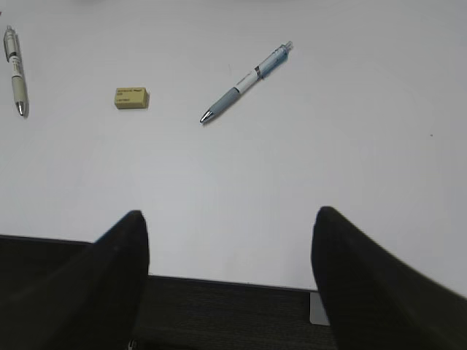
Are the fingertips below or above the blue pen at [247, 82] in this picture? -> The fingertips appear below the blue pen at [247, 82] in the picture.
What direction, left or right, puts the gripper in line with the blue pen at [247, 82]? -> I'd say right.
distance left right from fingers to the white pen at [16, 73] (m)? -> Best guess: 0.240 m to the left.
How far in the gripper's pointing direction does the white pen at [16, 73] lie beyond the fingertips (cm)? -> 32.5 cm along the approach axis.
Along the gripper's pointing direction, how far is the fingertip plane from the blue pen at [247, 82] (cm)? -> Roughly 29.0 cm.
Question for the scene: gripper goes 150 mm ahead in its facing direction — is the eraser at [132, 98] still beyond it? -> yes
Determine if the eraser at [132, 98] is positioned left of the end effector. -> yes
